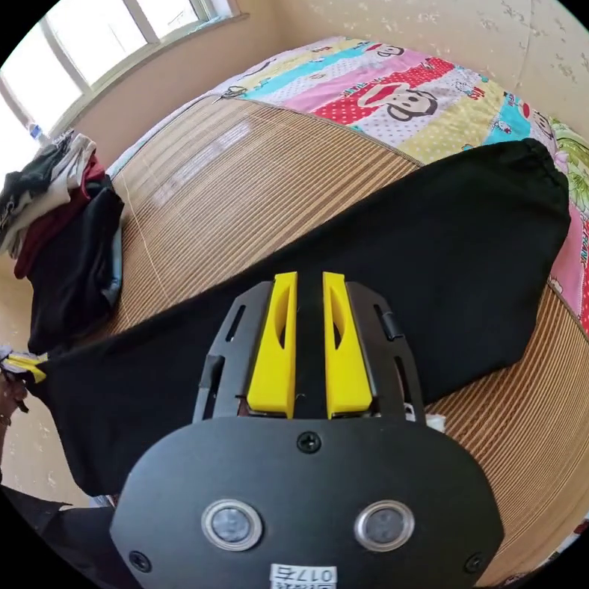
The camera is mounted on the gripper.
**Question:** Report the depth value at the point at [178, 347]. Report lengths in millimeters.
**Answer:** 189 mm

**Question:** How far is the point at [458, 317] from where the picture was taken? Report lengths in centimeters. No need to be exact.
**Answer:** 13 cm

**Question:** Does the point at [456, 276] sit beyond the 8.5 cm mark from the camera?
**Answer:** yes

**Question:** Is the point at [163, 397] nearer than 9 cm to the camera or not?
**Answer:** no

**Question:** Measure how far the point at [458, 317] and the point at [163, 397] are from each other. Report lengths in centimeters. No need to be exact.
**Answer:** 28 cm

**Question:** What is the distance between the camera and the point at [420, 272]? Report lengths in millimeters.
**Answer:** 152 mm

